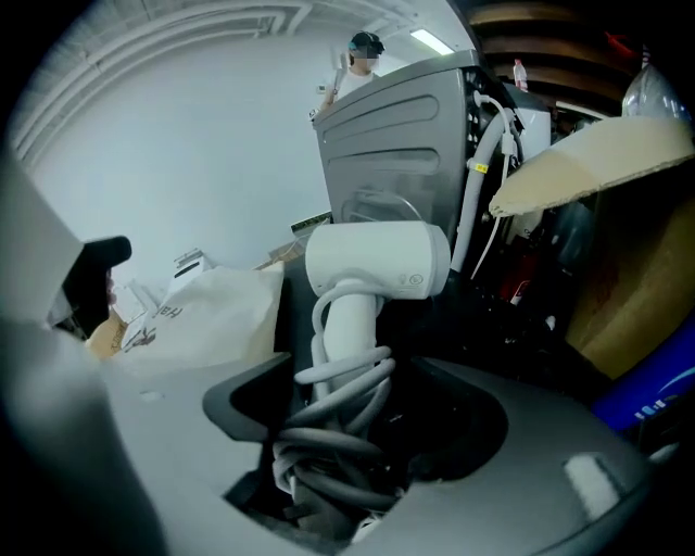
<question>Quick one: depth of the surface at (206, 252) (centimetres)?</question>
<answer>Looks like 139.9 centimetres.</answer>
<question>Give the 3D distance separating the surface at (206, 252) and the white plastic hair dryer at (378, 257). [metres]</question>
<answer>approx 2.008 metres</answer>
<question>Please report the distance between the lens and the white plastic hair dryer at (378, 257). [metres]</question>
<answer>0.118 metres, roughly.</answer>
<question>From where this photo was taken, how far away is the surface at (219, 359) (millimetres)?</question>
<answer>About 94 millimetres from the camera.</answer>
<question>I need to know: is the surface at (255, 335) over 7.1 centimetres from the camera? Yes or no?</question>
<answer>Yes</answer>
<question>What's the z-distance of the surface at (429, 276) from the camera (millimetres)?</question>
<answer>About 115 millimetres from the camera.</answer>
